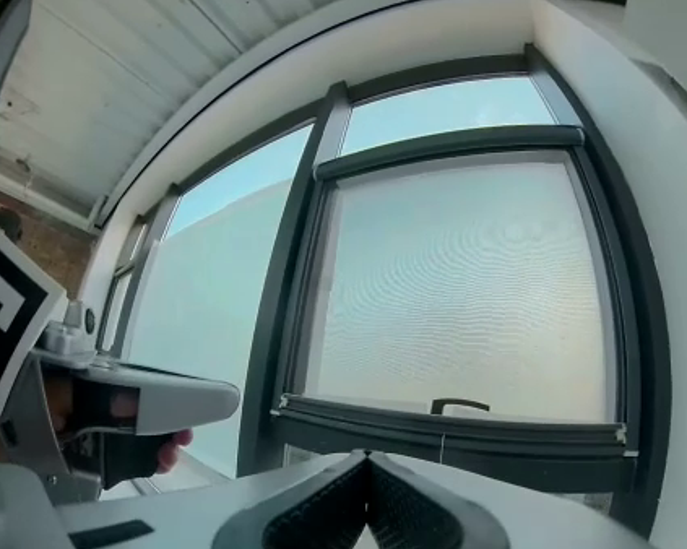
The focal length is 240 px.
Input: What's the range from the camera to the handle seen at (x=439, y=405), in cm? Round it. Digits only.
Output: 44
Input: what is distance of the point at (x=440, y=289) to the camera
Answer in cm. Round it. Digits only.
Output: 59
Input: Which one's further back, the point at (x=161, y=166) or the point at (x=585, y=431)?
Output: point at (x=161, y=166)
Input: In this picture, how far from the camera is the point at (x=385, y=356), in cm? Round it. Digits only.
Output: 58
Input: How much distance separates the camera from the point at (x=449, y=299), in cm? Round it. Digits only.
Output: 57
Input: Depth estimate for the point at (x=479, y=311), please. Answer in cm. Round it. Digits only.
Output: 52
